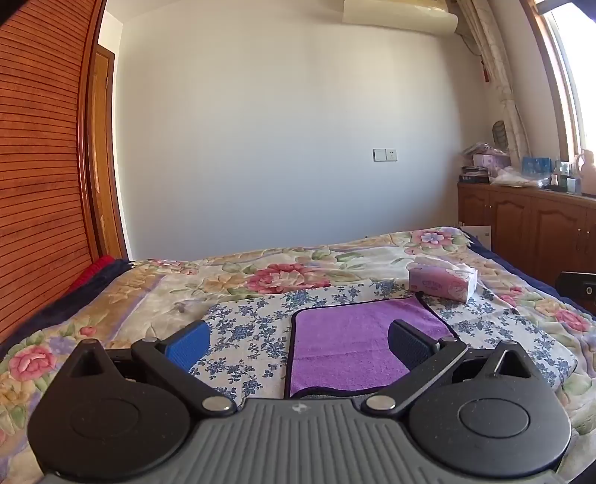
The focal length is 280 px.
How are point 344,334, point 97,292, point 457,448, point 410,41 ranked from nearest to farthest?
point 457,448
point 344,334
point 97,292
point 410,41

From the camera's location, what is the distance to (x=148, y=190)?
1.754m

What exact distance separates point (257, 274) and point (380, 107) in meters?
1.500

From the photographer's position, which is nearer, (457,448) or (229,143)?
(457,448)

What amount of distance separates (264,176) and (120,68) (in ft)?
5.107

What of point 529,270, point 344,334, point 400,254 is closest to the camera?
point 344,334

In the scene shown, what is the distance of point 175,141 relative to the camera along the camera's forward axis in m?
1.670

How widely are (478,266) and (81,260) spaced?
54.45 inches

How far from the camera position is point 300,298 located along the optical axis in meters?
0.681

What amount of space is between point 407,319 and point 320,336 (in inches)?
6.95

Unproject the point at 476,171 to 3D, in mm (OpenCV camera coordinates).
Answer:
(1244, -611, 1601)

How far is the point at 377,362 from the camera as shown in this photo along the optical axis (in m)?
0.395

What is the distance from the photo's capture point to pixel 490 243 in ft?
4.932

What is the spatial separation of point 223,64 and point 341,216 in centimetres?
138.3

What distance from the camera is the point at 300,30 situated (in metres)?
1.478

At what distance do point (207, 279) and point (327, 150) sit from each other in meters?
1.253

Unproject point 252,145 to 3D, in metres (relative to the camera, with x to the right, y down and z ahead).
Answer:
(-0.317, -0.745, 1.718)

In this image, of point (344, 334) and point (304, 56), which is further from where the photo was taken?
point (304, 56)

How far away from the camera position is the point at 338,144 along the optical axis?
5.712 feet

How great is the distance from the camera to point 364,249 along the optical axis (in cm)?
106.3

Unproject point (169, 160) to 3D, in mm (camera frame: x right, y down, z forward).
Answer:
(-918, -683, 1707)

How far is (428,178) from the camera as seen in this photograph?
182.0 cm

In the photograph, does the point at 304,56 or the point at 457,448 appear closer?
the point at 457,448
